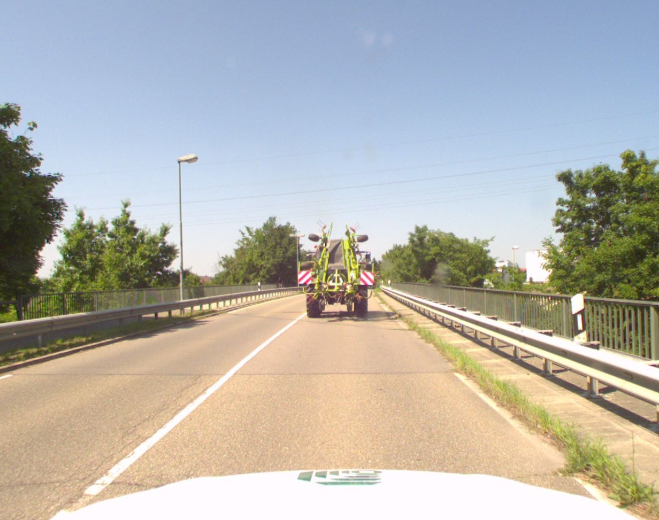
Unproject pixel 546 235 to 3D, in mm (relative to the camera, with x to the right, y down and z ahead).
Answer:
(14550, -1558, 34727)

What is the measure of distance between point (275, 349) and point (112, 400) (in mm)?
4613

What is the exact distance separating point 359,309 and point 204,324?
5.52 meters

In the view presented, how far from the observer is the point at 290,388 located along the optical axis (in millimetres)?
7230

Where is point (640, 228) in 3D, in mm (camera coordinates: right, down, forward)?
(17391, -1701, 28946)

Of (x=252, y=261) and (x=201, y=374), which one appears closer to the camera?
(x=201, y=374)

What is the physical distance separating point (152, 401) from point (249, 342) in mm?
5730

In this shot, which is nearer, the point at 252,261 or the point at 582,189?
the point at 582,189

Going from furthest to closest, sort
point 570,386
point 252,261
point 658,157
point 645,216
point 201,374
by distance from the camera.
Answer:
point 252,261 > point 658,157 > point 645,216 > point 201,374 > point 570,386

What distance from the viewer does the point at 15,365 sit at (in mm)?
9022

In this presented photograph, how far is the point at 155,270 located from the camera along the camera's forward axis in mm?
34258

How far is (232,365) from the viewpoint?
357 inches

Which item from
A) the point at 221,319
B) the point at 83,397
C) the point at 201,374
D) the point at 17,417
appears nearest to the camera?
the point at 17,417

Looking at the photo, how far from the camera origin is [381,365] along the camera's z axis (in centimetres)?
882

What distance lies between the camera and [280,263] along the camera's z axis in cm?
7168

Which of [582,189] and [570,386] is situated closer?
[570,386]

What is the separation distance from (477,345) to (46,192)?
1340cm

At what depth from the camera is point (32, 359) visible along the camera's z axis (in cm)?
953

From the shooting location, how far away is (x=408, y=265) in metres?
51.0

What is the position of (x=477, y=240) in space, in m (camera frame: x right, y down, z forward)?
(11.51, -1.44, 40.31)

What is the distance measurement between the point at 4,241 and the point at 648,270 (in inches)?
1103

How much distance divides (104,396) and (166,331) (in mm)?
8741

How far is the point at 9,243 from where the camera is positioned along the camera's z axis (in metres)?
15.2
